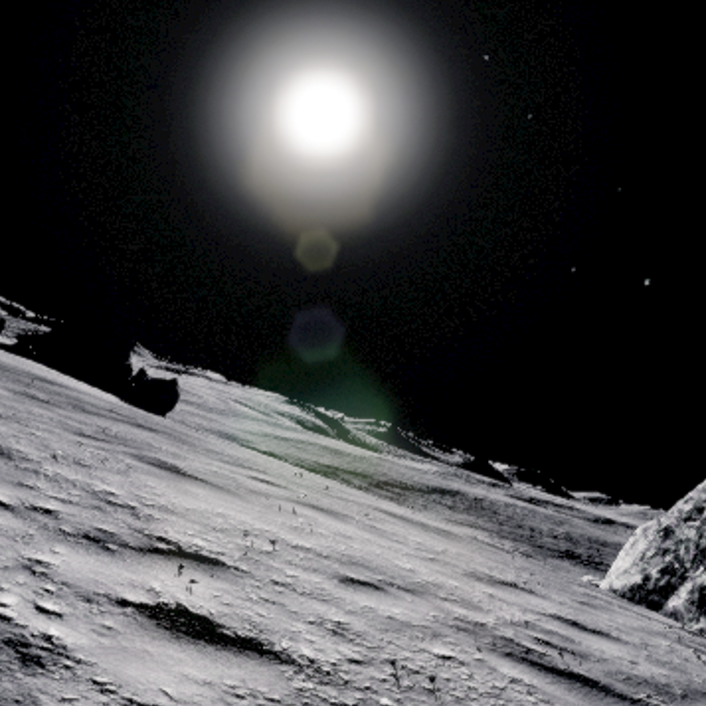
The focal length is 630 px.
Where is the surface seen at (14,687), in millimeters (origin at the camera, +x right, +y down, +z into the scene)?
(-925, 901, 1774)

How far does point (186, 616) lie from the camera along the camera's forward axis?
108 inches

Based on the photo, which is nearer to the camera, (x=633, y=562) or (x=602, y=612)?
(x=602, y=612)

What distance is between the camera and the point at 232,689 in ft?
7.33

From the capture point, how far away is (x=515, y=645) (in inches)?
167

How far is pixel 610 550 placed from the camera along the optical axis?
63.5 metres

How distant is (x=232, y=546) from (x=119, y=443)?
3.74 m

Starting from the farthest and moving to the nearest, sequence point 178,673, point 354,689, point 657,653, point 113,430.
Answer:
1. point 113,430
2. point 657,653
3. point 354,689
4. point 178,673

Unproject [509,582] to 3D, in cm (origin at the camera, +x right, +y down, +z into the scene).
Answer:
(158, 233, 692)

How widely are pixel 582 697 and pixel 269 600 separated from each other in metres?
1.73

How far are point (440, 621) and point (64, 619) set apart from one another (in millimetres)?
2553

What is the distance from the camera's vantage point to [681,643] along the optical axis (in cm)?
710

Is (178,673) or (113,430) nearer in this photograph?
(178,673)

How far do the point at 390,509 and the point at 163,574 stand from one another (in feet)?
25.4

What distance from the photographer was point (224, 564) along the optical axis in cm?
378

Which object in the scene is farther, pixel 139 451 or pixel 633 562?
pixel 633 562

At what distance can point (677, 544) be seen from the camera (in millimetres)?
12619

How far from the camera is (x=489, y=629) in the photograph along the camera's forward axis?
4438mm

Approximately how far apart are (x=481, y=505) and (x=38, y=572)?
72849mm

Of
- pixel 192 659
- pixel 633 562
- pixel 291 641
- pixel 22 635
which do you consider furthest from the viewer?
pixel 633 562

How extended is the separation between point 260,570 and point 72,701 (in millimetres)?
2146

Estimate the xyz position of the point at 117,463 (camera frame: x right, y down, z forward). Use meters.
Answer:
(-2.23, 1.03, 5.98)

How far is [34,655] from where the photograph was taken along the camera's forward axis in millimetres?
1977
